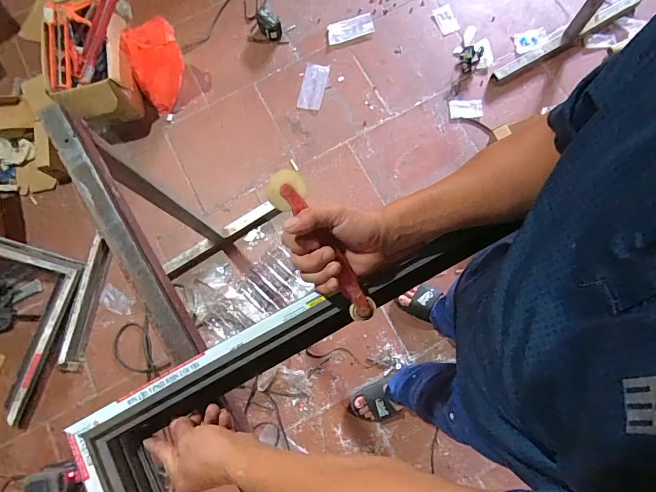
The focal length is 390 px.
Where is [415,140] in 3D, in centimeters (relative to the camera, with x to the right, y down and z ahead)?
(32.7, -39.6, 147.1)

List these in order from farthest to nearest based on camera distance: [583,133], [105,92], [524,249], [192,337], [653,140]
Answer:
[105,92] > [192,337] > [524,249] > [583,133] > [653,140]

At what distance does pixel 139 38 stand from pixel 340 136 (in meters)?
0.76

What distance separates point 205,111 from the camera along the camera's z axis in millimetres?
1518

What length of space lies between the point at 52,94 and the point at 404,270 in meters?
1.34

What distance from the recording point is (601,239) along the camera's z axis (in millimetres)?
285

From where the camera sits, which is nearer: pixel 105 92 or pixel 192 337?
pixel 192 337

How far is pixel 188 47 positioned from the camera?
1.52m

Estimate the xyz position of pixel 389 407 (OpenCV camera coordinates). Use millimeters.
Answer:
(193, 509, 1233)

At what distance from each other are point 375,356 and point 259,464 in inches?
37.71

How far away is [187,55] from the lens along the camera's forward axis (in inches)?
59.85

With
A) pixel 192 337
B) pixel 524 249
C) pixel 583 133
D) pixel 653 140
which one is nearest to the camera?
pixel 653 140

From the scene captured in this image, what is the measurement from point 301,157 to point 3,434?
1.40 m

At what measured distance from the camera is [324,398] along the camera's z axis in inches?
51.21

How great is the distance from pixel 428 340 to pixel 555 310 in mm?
1035

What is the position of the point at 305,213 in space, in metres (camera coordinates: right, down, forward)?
(-0.024, -0.034, 0.416)

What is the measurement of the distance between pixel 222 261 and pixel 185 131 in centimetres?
53.1

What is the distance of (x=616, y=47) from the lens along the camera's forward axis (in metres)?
1.47

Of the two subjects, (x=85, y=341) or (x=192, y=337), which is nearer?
(x=192, y=337)

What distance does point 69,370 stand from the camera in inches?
52.74

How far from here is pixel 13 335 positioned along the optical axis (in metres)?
1.35

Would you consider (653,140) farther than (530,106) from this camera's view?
No

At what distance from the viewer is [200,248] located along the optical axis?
54.42 inches
